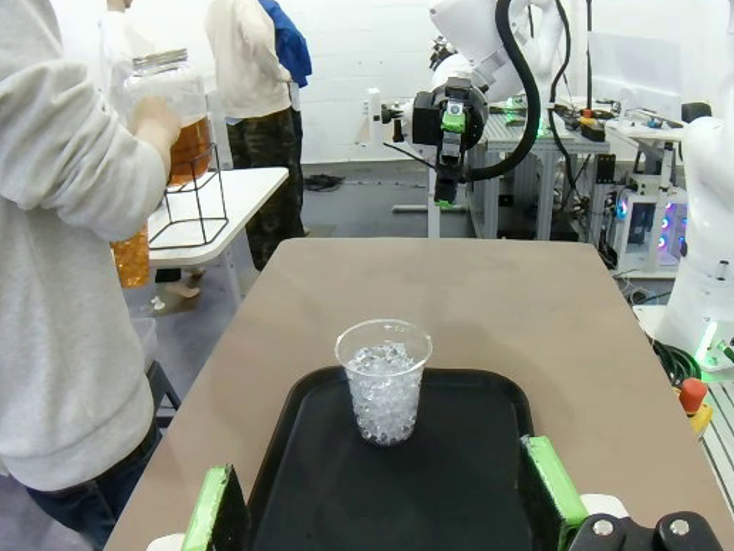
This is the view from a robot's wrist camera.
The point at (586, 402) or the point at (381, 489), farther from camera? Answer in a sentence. The point at (586, 402), it's more distant.
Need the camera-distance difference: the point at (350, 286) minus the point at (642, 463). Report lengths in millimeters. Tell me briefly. Around 347 mm deeper.
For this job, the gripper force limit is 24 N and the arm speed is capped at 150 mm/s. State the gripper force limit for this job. 24 N
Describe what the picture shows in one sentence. A clear cup filled with ice-like pieces sits on a black tray on a brown table, with people standing to the left and robot arms and lab equipment in the background.
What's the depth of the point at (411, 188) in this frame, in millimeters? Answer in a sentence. That's 3871 mm.
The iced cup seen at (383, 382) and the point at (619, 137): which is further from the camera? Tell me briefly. the point at (619, 137)
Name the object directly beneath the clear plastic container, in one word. Tray
